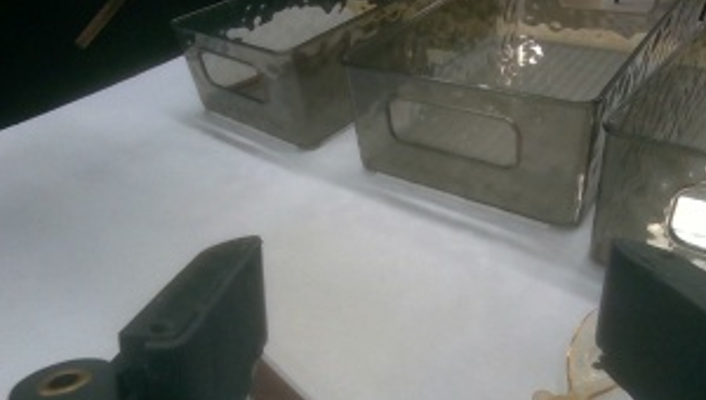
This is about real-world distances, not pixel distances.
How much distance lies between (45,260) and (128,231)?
0.05 m

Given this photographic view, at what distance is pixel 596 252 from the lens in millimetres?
249

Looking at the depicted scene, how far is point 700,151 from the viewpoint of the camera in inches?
7.24

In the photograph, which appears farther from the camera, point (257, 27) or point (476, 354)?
point (257, 27)

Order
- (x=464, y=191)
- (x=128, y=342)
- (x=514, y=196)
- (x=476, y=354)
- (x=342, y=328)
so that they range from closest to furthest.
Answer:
(x=128, y=342) → (x=476, y=354) → (x=342, y=328) → (x=514, y=196) → (x=464, y=191)

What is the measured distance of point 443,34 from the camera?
0.40m

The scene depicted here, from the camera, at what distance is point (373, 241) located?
0.972 ft

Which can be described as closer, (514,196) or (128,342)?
(128,342)

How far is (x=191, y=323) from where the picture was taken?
0.07m

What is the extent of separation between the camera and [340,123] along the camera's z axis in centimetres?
40.0

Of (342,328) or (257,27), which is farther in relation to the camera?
(257,27)

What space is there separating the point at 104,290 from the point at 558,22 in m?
0.43

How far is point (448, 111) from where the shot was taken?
28.4 cm

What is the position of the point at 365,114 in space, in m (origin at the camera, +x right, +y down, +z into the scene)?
(0.009, -0.053, 0.322)

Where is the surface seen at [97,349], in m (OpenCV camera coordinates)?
(-0.130, 0.077, 0.264)

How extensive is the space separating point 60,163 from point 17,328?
0.19m

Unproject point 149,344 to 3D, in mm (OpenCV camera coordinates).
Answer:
(-25, 18, 64)

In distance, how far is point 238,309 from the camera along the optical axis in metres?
0.08

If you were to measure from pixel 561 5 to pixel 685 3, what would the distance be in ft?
0.46

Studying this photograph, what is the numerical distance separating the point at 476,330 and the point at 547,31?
354 mm

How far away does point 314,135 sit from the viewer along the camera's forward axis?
386 mm

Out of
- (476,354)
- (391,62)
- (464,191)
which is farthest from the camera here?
(391,62)

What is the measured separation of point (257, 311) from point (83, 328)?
0.23 meters
